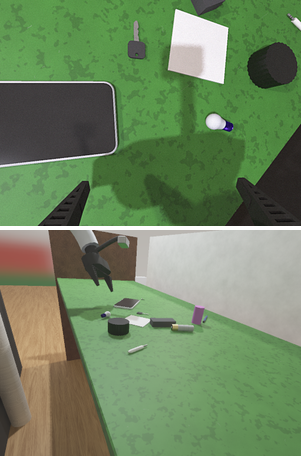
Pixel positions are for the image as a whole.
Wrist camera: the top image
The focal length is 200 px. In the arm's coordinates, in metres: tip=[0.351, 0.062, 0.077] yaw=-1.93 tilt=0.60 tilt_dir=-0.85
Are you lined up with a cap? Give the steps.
Cap: pixel (272, 66)
Where the gripper would land if lowered straight down: (138, 166)
Gap right in the picture ≈ 0.167 m
Gap up in the picture ≈ 0.117 m
Picture right, in the arm's axes = (cos(yaw), sin(yaw)) = (cos(-1.93), sin(-1.93)) = (-0.352, -0.936)
Picture up, in the arm's axes = (-sin(yaw), cos(yaw)) = (0.936, -0.352)
Move = gap right * picture right + gap up * picture up = 0.167 * (-0.352, -0.936) + 0.117 * (0.936, -0.352) = (0.051, -0.197) m
Goal = tip + move = (0.351, 0.062) + (0.051, -0.197) = (0.402, -0.135) m
Distance to move = sqrt(0.051^2 + (-0.197)^2) = 0.203 m
Lined up (within 0.02 m)? 0.203 >= 0.02, so no
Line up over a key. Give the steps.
Key: pixel (136, 45)
Where the gripper would land if lowered straight down: (138, 166)
Gap right in the picture ≈ -0.003 m
Gap up in the picture ≈ 0.135 m
Picture right, in the arm's axes = (cos(yaw), sin(yaw)) = (cos(-1.93), sin(-1.93)) = (-0.352, -0.936)
Picture up, in the arm's axes = (-sin(yaw), cos(yaw)) = (0.936, -0.352)
Move = gap right * picture right + gap up * picture up = -0.003 * (-0.352, -0.936) + 0.135 * (0.936, -0.352) = (0.127, -0.045) m
Goal = tip + move = (0.351, 0.062) + (0.127, -0.045) = (0.478, 0.017) m
Distance to move = sqrt(0.127^2 + (-0.045)^2) = 0.135 m
Lined up already (within 0.02 m)? 0.135 >= 0.02, so no
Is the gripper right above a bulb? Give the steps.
Bulb: pixel (218, 123)
Where the gripper would land if lowered straight down: (138, 166)
Gap right in the picture ≈ 0.090 m
Gap up in the picture ≈ 0.047 m
Picture right, in the arm's axes = (cos(yaw), sin(yaw)) = (cos(-1.93), sin(-1.93)) = (-0.352, -0.936)
Picture up, in the arm's axes = (-sin(yaw), cos(yaw)) = (0.936, -0.352)
Move = gap right * picture right + gap up * picture up = 0.090 * (-0.352, -0.936) + 0.047 * (0.936, -0.352) = (0.012, -0.101) m
Goal = tip + move = (0.351, 0.062) + (0.012, -0.101) = (0.363, -0.039) m
Distance to move = sqrt(0.012^2 + (-0.101)^2) = 0.102 m
Lined up (within 0.02 m)? 0.102 >= 0.02, so no
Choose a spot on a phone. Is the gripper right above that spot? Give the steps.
Phone: pixel (56, 121)
Where the gripper would land if lowered straight down: (138, 166)
Gap right in the picture ≈ -0.082 m
Gap up in the picture ≈ 0.049 m
Picture right, in the arm's axes = (cos(yaw), sin(yaw)) = (cos(-1.93), sin(-1.93)) = (-0.352, -0.936)
Picture up, in the arm's axes = (-sin(yaw), cos(yaw)) = (0.936, -0.352)
Move = gap right * picture right + gap up * picture up = -0.082 * (-0.352, -0.936) + 0.049 * (0.936, -0.352) = (0.075, 0.060) m
Goal = tip + move = (0.351, 0.062) + (0.075, 0.060) = (0.426, 0.122) m
Distance to move = sqrt(0.075^2 + 0.060^2) = 0.096 m
Lined up (within 0.02 m)? 0.096 >= 0.02, so no
